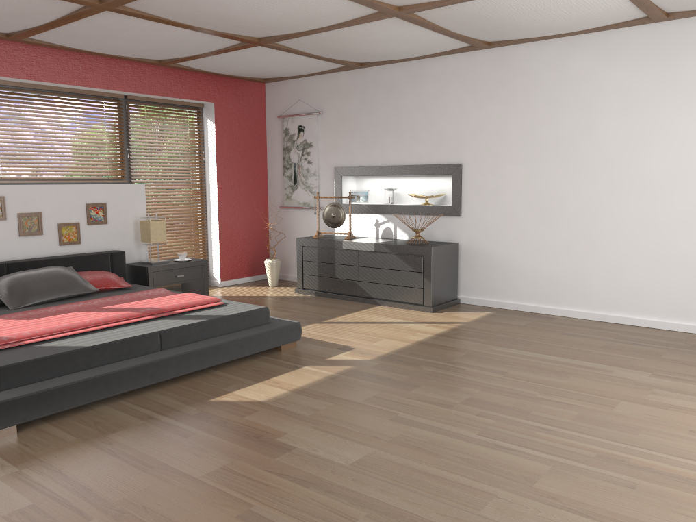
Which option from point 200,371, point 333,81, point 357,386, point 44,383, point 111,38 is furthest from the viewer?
point 333,81

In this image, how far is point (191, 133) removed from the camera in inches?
270

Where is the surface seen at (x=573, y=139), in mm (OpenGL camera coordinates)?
(1930, 1041, -5202)

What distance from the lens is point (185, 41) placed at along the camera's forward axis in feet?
16.2

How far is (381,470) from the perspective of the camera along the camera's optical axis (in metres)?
2.54

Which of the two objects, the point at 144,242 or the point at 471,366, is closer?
the point at 471,366

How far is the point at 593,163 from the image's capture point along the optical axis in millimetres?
5118

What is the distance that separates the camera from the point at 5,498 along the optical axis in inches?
92.0

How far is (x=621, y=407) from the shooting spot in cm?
322

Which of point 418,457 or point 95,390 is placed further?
point 95,390

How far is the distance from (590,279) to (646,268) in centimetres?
46

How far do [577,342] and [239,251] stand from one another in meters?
4.15

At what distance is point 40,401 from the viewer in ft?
9.83

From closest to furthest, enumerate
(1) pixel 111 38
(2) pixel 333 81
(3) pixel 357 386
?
(3) pixel 357 386 → (1) pixel 111 38 → (2) pixel 333 81

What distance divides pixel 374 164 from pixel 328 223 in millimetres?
804

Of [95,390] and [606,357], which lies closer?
[95,390]

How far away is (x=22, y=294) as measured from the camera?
4.47 metres

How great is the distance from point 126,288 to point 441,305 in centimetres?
283

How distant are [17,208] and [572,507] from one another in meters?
4.88

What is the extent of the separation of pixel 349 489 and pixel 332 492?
7 cm

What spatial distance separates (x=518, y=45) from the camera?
5413 mm

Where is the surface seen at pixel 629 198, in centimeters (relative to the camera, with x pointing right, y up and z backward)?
(231, 51, -497)

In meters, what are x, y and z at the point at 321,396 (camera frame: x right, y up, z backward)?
(-0.15, -0.76, -3.43)
